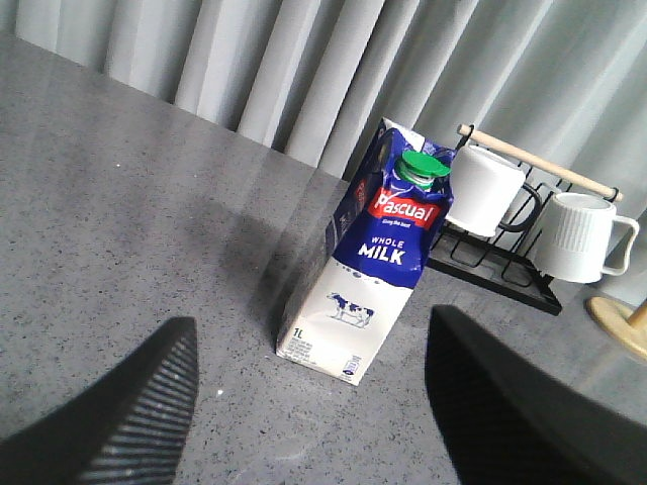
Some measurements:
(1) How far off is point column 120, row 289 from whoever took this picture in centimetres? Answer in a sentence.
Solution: I'd estimate 39.9 centimeters.
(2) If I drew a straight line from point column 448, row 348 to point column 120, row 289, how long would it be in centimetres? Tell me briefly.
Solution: Around 35.3 centimeters, point to point.
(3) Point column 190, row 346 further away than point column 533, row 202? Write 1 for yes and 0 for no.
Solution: 0
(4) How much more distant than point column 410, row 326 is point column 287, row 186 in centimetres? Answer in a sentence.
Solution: Point column 287, row 186 sits 16.9 centimeters further back.
